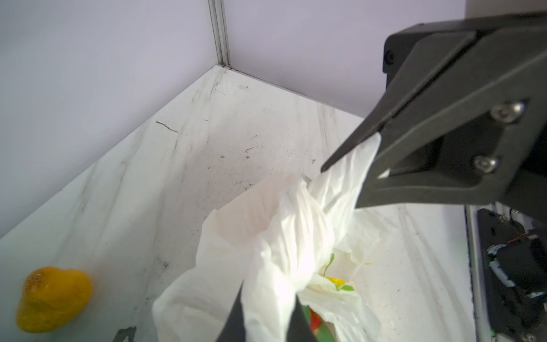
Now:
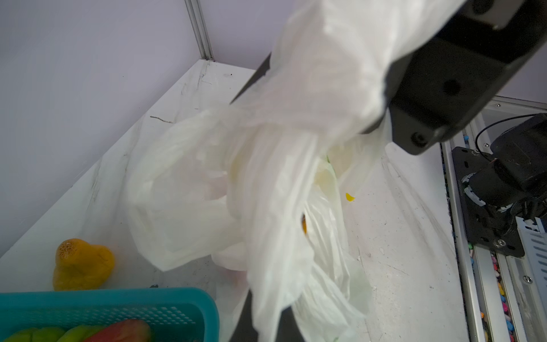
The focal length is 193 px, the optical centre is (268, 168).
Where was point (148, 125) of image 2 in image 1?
[152, 131]
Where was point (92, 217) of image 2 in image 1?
[77, 231]
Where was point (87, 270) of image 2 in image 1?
[57, 306]
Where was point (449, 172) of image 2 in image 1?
[472, 236]
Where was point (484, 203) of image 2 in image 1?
[512, 285]
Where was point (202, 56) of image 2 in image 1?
[218, 62]
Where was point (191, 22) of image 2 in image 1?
[213, 26]
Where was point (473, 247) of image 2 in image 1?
[496, 335]
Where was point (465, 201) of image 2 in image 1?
[491, 277]
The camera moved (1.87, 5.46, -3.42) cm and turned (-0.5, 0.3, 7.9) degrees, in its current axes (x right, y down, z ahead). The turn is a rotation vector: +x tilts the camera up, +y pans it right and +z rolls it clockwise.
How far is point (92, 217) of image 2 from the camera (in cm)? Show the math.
Same point in image 1: (77, 231)
Lens distortion: small
Without the rotation = (77, 231) rotated by (0.5, -0.3, -7.9) degrees = (86, 255)
Shift in y = 255 - 217 = 38 px
Pixels from centre = 255 - 168 = 87 px
Depth = (focal length * move down - pixels from centre * move ahead) / shift = (193 * 5.46 - 87 * (-3.42)) / 38 = (1053.78 - (-297.54)) / 38 = 1351.32 / 38 = 35.6 cm
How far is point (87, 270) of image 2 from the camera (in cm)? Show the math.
Same point in image 1: (57, 306)
Lens distortion: small, but non-square pixels can throw off triangulation
Estimated depth: about 26.5 cm
